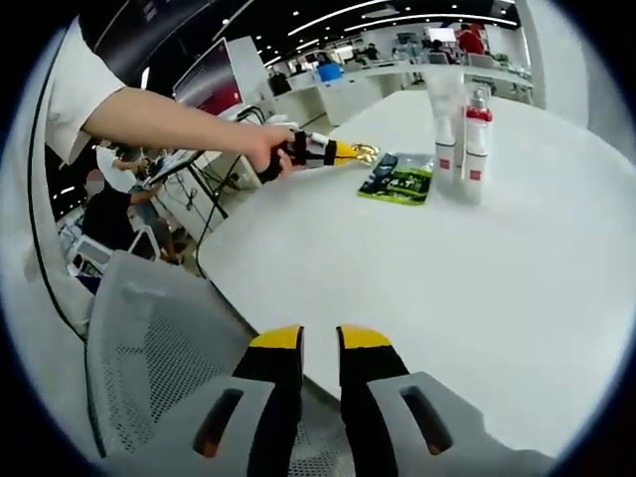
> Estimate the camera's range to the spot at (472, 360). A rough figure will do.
13 cm
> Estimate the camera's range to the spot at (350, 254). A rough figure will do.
27 cm
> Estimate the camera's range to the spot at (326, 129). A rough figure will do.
289 cm
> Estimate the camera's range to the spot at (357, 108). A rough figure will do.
242 cm
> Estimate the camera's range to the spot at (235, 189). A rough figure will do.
218 cm
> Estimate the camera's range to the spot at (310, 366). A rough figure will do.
18 cm
